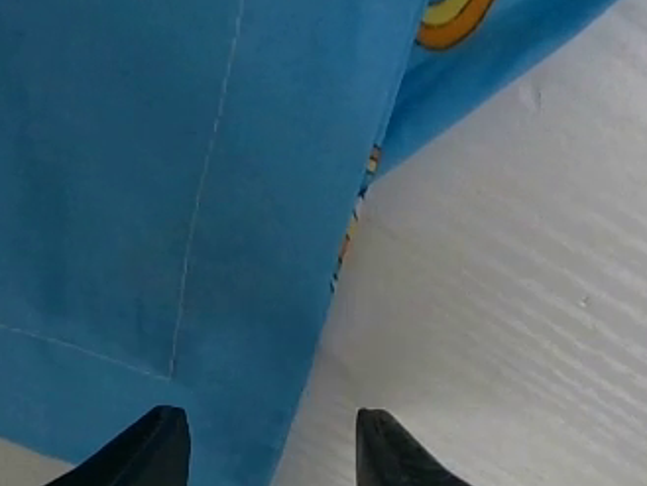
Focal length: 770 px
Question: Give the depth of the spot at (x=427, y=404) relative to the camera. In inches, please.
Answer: 5.8 inches

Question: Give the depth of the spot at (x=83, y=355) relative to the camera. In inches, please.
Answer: 6.0 inches

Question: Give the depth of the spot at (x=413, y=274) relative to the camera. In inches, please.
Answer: 5.6 inches

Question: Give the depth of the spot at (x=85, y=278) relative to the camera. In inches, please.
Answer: 5.8 inches

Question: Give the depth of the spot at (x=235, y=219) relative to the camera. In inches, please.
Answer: 5.5 inches

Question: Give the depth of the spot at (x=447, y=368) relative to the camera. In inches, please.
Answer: 5.7 inches

